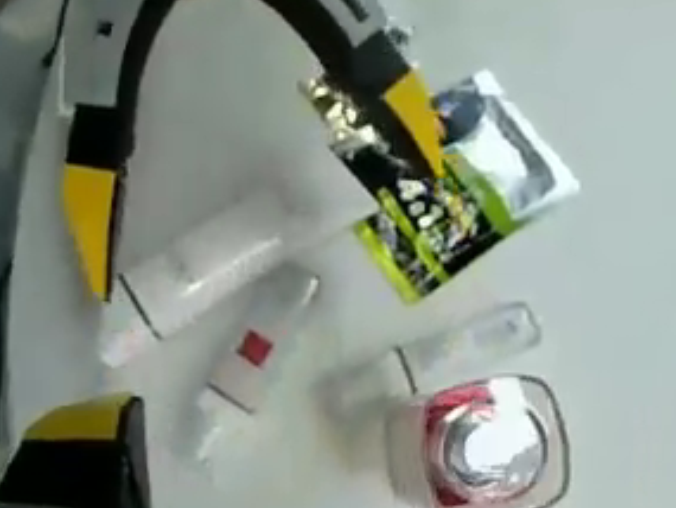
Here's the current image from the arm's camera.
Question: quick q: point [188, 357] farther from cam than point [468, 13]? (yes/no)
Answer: No.

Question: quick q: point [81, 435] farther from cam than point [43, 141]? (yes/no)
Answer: No.

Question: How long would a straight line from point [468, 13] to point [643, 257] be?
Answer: 0.258 meters.

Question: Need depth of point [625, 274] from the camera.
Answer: 0.317 meters.

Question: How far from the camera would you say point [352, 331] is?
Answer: 0.291 meters.

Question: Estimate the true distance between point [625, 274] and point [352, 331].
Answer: 0.198 meters.

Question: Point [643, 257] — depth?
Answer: 0.323 meters.

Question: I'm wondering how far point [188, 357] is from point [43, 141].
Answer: 0.191 meters.

